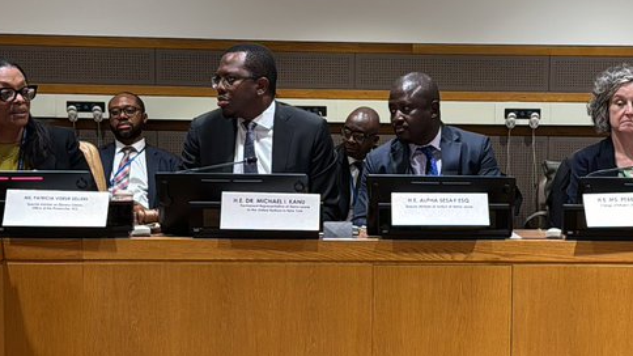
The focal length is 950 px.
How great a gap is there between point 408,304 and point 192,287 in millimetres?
677

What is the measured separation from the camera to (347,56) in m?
5.94

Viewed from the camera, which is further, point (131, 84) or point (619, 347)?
point (131, 84)

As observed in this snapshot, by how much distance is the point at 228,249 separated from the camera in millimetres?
3002

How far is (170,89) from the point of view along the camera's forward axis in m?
5.96

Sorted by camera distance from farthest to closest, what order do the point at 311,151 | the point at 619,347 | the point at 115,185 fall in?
1. the point at 115,185
2. the point at 311,151
3. the point at 619,347

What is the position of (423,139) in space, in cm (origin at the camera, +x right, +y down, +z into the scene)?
(45, -16, 393)

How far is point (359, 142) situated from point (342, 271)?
239 centimetres

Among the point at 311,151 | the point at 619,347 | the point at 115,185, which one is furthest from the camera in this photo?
the point at 115,185

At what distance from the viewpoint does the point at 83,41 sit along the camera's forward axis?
5.97 meters

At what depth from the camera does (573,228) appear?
9.67 ft

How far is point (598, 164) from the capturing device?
146 inches

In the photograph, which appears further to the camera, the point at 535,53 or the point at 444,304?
the point at 535,53

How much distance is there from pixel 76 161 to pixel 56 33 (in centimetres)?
210

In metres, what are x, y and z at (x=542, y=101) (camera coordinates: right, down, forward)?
(1.42, -0.48, 5.87)

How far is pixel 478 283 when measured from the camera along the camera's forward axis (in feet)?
9.68

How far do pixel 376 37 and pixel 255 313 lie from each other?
325 cm

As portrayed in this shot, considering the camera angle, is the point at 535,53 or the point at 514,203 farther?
the point at 535,53

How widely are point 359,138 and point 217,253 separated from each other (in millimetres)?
2404

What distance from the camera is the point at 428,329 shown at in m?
2.96

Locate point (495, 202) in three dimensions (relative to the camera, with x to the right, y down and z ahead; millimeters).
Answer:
(566, 77, 2968)

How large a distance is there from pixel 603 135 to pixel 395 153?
94.8 inches

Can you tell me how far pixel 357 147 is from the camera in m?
5.32
